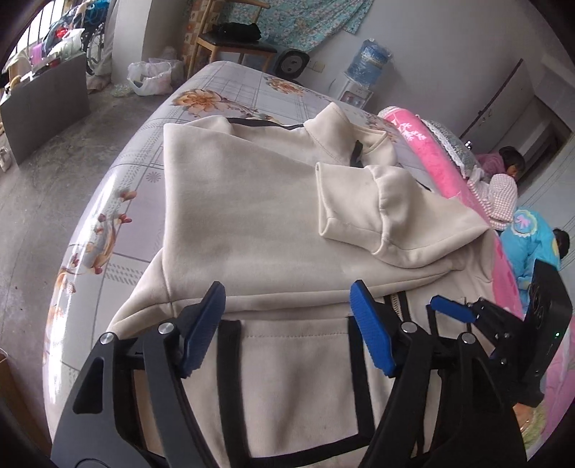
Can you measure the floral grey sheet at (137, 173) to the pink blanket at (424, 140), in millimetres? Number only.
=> 745
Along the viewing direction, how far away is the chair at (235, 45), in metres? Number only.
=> 0.829
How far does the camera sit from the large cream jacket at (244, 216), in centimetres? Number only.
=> 19.0
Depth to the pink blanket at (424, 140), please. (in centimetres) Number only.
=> 57.3
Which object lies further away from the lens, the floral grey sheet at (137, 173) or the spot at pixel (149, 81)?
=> spot at pixel (149, 81)
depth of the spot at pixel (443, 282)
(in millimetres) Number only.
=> 252
